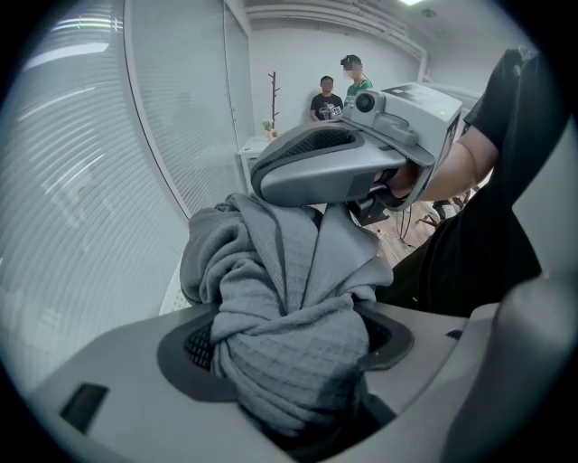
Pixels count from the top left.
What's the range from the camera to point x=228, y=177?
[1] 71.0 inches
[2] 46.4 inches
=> 2
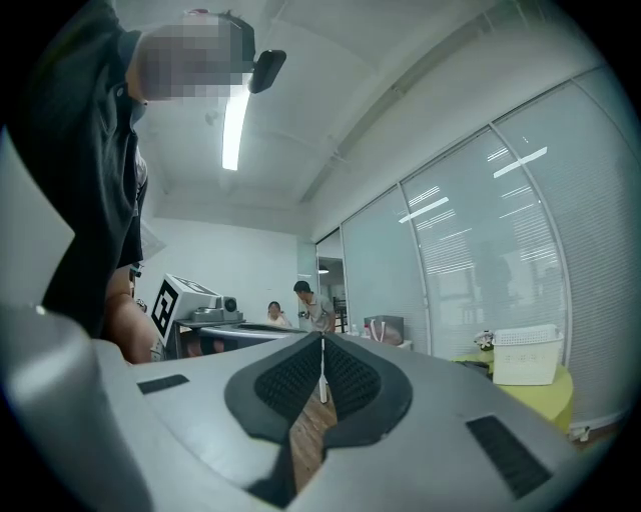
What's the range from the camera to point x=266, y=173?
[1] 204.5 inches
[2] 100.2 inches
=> 2
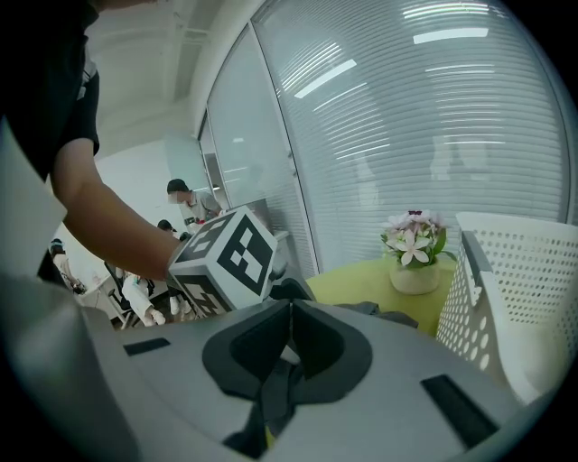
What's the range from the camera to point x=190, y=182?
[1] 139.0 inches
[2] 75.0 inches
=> 2
